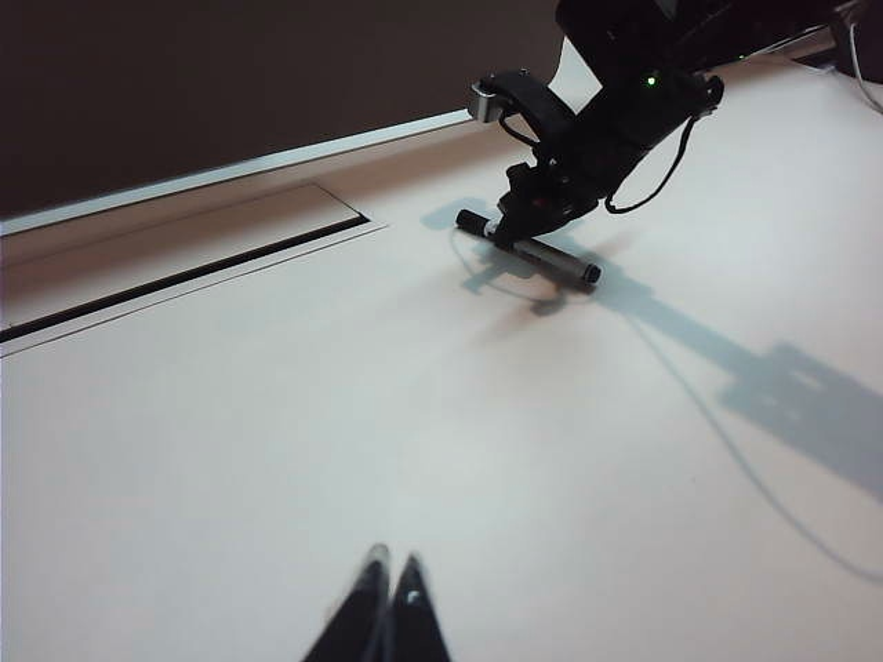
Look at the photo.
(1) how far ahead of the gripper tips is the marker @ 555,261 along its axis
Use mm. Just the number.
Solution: 419
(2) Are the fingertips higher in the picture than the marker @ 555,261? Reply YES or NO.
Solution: NO
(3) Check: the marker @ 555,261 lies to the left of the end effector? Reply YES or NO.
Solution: NO
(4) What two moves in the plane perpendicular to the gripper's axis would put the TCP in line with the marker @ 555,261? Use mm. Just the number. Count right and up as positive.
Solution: 90, -120
